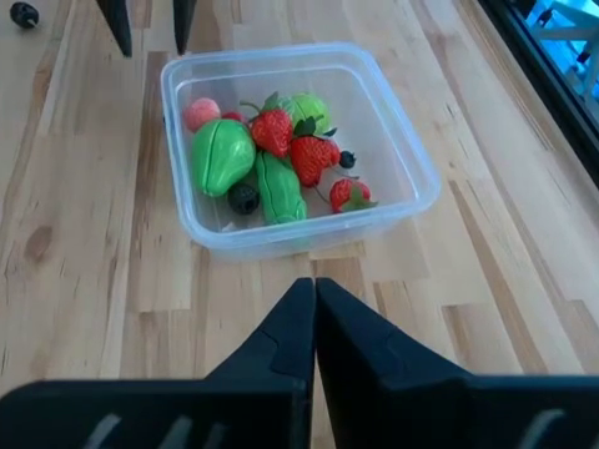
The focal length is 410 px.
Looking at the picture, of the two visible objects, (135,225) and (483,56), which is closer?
(135,225)

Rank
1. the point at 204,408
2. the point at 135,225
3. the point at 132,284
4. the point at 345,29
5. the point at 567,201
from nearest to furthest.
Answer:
the point at 204,408 < the point at 132,284 < the point at 135,225 < the point at 567,201 < the point at 345,29

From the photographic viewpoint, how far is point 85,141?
0.339 meters

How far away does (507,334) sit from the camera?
0.300 m

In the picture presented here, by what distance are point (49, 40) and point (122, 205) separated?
8.90 inches

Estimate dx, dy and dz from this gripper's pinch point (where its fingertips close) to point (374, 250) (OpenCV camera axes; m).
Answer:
(0.054, 0.001, 0.212)

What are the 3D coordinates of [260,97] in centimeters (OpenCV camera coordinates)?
(-3.4, -10.8, 34.4)

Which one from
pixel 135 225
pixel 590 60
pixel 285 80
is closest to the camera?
pixel 135 225

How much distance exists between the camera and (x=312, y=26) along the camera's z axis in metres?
0.465

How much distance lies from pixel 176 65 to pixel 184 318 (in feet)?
0.621

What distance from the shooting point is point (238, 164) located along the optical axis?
30.4cm

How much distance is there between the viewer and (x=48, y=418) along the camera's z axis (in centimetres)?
3.4

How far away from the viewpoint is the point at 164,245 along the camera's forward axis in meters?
0.299

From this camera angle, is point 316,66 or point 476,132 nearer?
point 316,66

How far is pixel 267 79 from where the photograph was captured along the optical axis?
0.337 metres

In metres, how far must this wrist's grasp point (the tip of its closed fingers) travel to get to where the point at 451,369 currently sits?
0.051

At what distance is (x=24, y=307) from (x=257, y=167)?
191 millimetres

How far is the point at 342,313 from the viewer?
83 mm

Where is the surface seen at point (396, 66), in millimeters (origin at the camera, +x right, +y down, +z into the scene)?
(104, -171, 445)

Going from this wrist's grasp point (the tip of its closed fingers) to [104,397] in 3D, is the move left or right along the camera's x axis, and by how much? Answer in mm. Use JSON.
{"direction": "left", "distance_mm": 22}

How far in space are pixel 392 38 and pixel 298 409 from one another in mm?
504

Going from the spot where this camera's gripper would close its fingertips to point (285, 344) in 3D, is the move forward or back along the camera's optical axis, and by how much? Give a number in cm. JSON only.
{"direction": "back", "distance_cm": 4.1}

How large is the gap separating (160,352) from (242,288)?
70 mm

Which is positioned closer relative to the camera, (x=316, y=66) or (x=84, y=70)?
(x=316, y=66)

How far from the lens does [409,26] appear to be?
0.488m

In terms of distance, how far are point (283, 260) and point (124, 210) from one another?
0.131m

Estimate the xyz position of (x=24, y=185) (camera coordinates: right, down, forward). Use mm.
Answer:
(-219, -31, 309)
